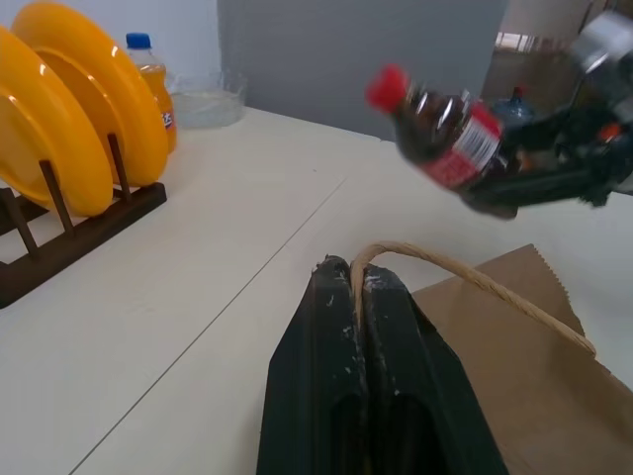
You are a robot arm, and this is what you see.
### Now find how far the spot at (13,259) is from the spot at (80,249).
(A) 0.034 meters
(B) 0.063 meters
B

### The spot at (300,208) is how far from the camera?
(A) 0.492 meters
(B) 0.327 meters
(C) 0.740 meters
A

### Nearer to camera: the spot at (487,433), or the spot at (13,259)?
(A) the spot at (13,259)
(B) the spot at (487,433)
B

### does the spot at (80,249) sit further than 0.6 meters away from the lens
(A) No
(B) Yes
A

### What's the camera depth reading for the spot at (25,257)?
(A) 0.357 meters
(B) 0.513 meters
A

